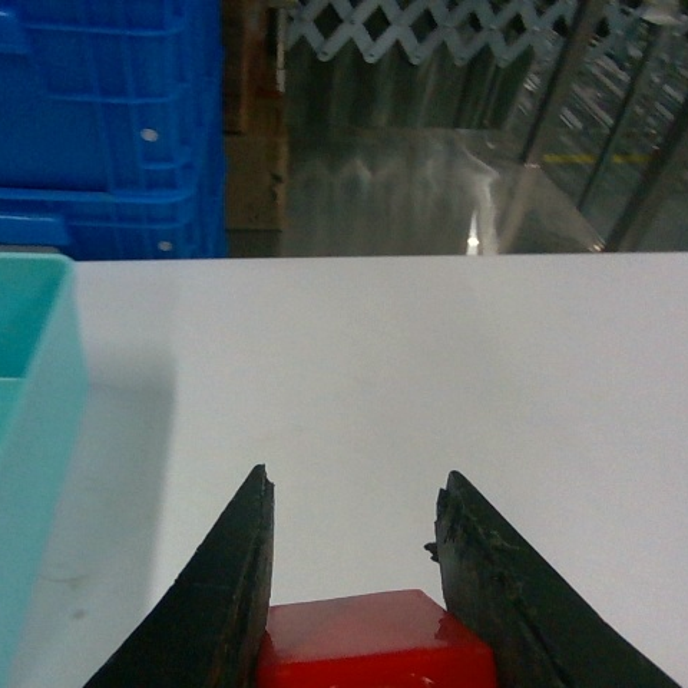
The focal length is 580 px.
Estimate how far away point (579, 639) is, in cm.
6.4
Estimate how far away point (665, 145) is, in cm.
90.7
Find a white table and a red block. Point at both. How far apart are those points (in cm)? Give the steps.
White table: at (436, 360), depth ≈ 45.1 cm
Red block: at (377, 642), depth ≈ 7.6 cm
Gap in the image plane ≈ 10.1 cm
Depth gap = 45.1 − 7.6 = 37.5 cm
Total distance = √(gap in the image plane² + depth gap²) = √(10.1² + 37.5²) = 38.8 cm
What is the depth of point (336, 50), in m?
1.22
